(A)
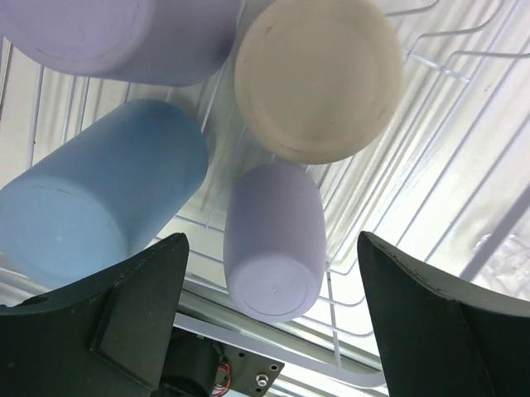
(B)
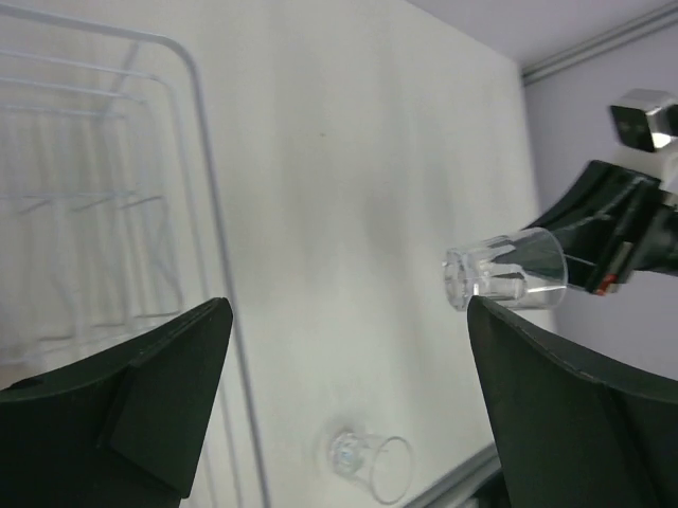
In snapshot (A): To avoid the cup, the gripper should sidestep right.
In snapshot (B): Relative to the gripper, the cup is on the right.
